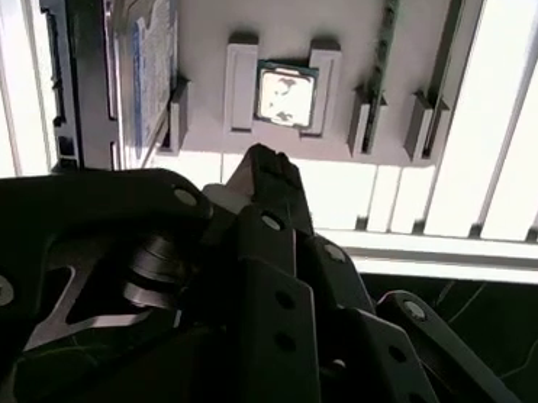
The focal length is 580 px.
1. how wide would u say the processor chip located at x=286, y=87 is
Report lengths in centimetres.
3.3 cm
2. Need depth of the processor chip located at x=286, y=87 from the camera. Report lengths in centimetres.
33.9 cm
